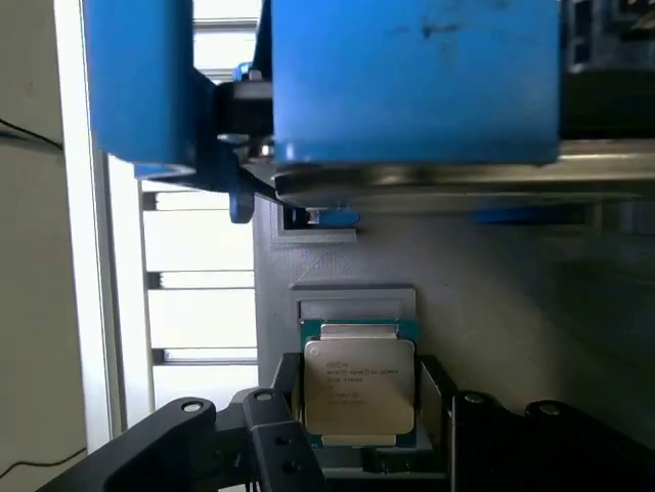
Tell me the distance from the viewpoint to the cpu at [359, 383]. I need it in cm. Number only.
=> 14.1
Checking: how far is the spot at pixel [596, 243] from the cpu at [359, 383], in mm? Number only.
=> 134
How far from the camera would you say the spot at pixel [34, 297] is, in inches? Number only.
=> 41.0
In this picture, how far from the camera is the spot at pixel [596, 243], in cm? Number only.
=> 18.7
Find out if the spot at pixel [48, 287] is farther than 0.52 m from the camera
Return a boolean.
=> True
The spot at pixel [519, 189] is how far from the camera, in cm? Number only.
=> 4.9
